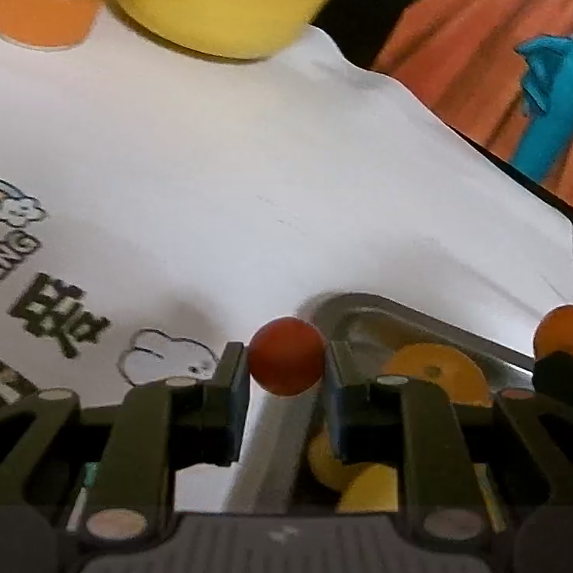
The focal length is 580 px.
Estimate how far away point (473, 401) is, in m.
0.217
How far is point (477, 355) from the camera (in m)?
0.276
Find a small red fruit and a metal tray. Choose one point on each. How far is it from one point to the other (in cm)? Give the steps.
Small red fruit: pixel (286, 353), depth: about 15.5 cm
Metal tray: pixel (380, 305), depth: about 28.0 cm
Gap in the image plane: about 4.7 cm
Depth gap = 28.0 - 15.5 = 12.5 cm
Distance = sqrt(gap in the image plane^2 + depth gap^2) = sqrt(4.7^2 + 12.5^2) = 13.4 cm
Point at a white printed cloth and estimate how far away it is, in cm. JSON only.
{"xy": [203, 184], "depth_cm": 31.7}
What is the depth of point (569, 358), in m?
0.160
